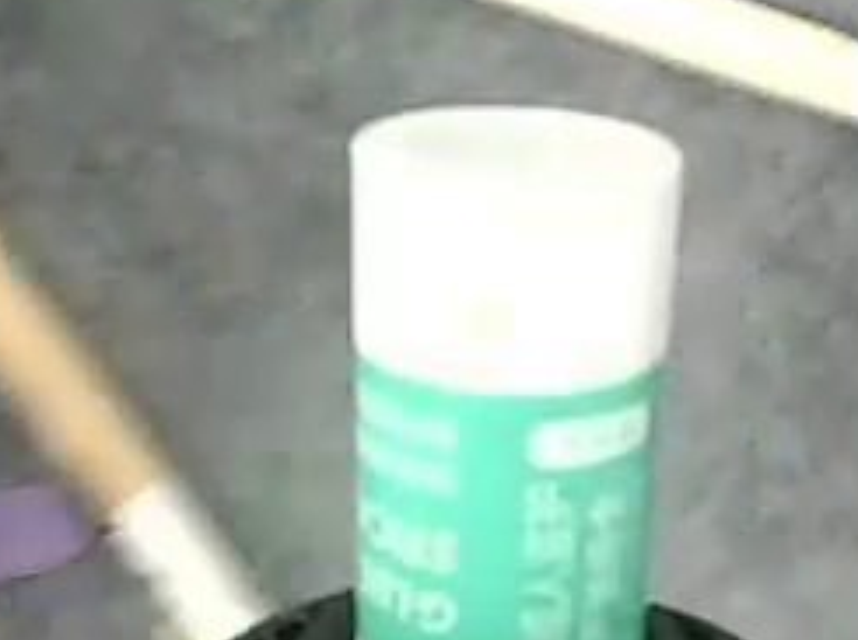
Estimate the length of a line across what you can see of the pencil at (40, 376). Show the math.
True span ≈ 1.4 cm
Endpoints: (9, 398), (87, 345)
Span in the image = sqrt((87 - 9)^2 + (398 - 345)^2) = 94 px
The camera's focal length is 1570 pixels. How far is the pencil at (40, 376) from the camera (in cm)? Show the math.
Distance = focal length * true span / span in the image = 1570 * 1.4 / 94 = 23.4 cm
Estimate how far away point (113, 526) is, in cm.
24.7
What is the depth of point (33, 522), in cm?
24.6
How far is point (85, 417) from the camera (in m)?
0.244
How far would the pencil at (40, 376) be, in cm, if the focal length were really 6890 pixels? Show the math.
Distance = focal length * true span / span in the image = 6890 * 1.4 / 94 = 102.6 cm
